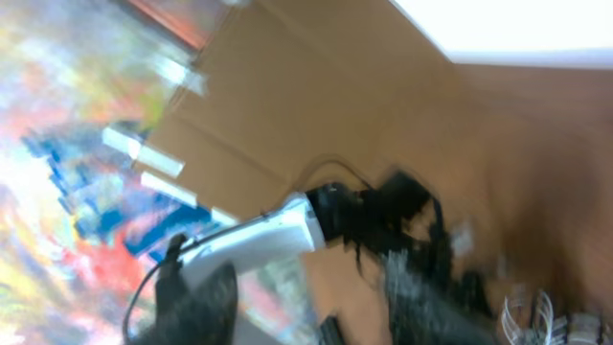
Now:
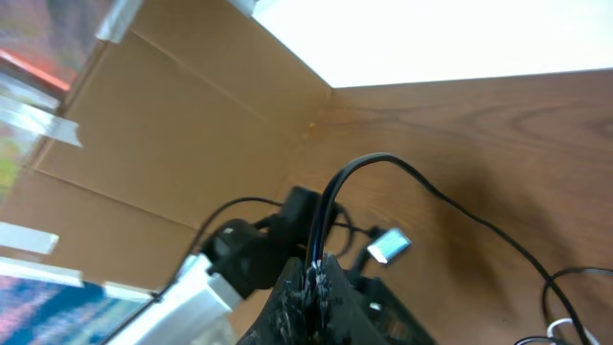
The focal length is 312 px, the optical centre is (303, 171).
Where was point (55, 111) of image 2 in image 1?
[187, 65]
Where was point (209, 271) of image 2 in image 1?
moved
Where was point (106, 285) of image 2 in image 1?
[213, 209]
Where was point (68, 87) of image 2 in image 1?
[200, 46]
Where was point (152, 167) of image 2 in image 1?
[256, 119]
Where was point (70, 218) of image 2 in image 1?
[192, 153]
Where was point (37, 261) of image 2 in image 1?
[170, 181]
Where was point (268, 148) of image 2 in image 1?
[364, 113]
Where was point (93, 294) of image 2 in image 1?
[204, 214]
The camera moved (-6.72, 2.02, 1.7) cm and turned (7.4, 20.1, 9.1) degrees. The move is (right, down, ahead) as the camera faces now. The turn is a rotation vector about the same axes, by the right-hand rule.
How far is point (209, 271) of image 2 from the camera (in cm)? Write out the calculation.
In image 1: it moved, so can't triangulate
Estimated depth ≈ 31.5 cm
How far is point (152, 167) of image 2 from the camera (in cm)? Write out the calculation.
In image 1: (256, 119)
Lens distortion: small
With the camera's turn undone = (256, 119) rotated by (-7.4, -20.1, -9.1) degrees = (129, 174)
Disparity in x = 129 - 152 = -23 px
Pixels from centre = 129 - 303 = -174 px
Depth = (focal length * move right - pixels from centre * move ahead) / disparity = (312 * (-6.72) - (-174) * 1.7) / (-23) = (-2096.64 - (-295.8)) / (-23) = -1800.84 / (-23) = 78.3 cm
